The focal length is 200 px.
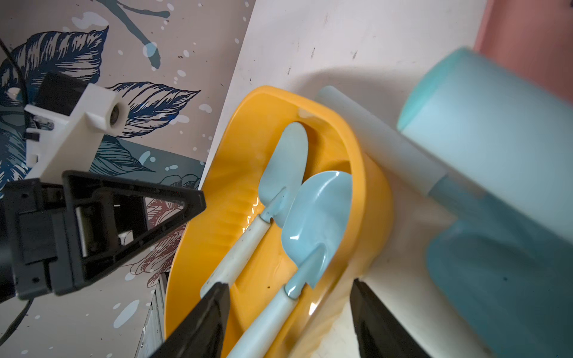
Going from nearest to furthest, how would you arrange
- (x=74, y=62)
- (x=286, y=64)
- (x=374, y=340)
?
(x=374, y=340) < (x=286, y=64) < (x=74, y=62)

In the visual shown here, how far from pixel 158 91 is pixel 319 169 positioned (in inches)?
15.50

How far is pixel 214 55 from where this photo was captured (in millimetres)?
444

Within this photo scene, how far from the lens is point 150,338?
1.421 ft

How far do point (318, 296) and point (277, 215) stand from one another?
11.7 centimetres

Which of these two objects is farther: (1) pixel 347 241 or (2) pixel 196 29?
(2) pixel 196 29

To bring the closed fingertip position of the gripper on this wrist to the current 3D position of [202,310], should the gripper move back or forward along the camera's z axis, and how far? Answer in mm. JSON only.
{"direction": "back", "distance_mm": 20}

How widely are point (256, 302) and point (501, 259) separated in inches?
7.44

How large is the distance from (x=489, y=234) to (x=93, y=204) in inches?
8.44

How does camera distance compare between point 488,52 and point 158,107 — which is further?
point 158,107

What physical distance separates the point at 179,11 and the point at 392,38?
16.75 inches

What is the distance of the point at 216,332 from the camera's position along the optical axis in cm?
8.3

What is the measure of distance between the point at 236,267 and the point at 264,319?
6.2 centimetres

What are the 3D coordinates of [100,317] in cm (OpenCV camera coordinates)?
(-40.6, 28.6, 43.5)

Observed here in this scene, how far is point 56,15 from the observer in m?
0.308

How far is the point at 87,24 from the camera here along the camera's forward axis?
0.328 metres

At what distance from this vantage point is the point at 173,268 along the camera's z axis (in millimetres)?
208

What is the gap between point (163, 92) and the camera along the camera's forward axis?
1.340 ft

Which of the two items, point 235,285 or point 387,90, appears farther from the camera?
point 235,285

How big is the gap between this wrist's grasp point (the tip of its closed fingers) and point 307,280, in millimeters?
52

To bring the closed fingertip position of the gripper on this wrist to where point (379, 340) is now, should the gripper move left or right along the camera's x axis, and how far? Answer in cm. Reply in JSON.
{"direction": "right", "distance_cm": 3.1}

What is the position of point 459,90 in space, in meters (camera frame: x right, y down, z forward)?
(0.043, -0.020, 0.050)

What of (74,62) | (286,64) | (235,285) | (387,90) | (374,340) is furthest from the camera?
(74,62)

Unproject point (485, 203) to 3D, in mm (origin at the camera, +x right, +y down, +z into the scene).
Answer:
(92, 11, 93)

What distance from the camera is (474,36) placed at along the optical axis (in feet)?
0.384

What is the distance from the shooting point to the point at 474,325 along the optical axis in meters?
0.087

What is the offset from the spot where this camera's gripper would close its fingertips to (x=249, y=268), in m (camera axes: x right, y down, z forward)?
(-0.043, 0.044, 0.127)
